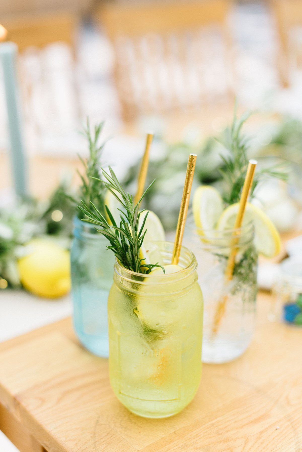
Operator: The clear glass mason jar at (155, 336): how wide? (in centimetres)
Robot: 7.6 centimetres
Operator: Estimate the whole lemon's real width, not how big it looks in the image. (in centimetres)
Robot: 5.9 centimetres
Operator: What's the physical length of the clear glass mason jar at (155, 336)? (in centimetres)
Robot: 14.5 centimetres
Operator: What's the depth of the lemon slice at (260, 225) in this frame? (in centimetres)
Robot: 72.2 centimetres
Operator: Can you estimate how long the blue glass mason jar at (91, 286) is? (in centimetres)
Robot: 12.7 centimetres
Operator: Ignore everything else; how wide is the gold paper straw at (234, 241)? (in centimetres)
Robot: 0.5 centimetres
